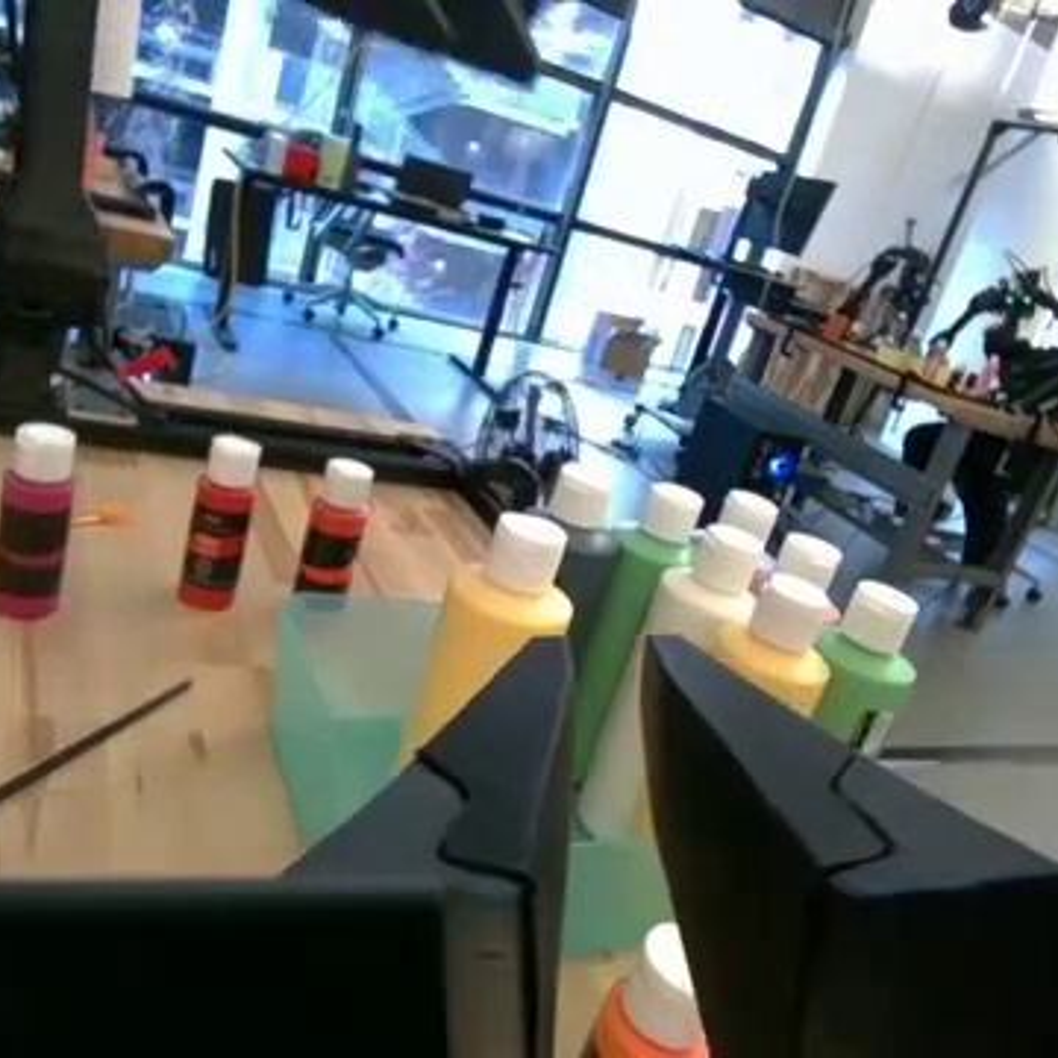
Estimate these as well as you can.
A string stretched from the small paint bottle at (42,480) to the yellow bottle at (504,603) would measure 26.3 cm.
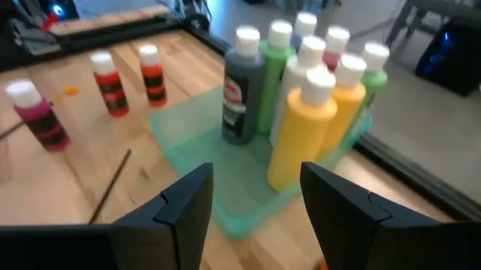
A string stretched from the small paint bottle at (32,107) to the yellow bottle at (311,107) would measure 32.0 cm.
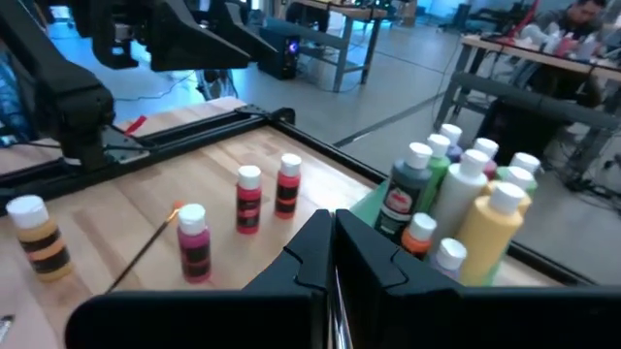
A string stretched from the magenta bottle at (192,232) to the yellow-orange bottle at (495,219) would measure 31.8 cm.
